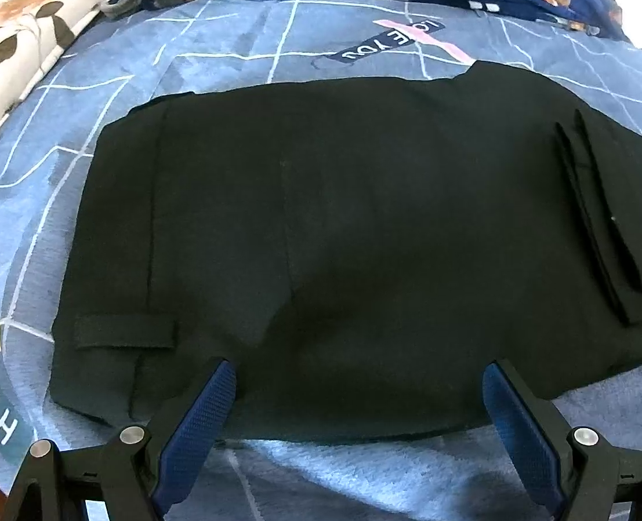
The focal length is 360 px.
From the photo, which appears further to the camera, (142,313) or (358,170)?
(358,170)

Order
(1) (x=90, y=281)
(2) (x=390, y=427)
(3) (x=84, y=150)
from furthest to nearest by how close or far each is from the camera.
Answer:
(3) (x=84, y=150) → (1) (x=90, y=281) → (2) (x=390, y=427)

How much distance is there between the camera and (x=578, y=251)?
150 mm

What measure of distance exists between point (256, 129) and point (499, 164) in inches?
5.23

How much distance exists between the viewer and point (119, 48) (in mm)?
294

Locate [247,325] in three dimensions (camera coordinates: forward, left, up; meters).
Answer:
(0.135, 0.028, -0.025)

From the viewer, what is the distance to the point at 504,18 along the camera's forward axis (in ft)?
1.11

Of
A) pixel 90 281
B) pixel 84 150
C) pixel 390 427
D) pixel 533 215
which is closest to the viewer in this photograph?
pixel 390 427

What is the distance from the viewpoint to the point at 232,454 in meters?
0.12

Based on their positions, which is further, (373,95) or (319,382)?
(373,95)

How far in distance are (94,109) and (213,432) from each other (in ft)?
0.83

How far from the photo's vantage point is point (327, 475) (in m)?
0.12

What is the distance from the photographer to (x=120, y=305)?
0.13 meters

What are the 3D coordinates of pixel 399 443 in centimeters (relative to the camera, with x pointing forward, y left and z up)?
(11.8, -2.8, -6.8)

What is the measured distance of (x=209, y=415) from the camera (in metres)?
0.09

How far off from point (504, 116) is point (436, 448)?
0.648 feet

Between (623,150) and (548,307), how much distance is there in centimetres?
17.2

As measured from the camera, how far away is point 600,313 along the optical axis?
0.14 metres

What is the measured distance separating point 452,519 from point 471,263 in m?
0.11

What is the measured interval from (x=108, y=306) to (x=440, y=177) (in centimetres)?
16.6

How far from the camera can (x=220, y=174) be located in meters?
0.16

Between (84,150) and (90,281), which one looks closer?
(90,281)

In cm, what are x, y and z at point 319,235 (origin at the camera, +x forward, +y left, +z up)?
(15.2, 0.1, 1.1)
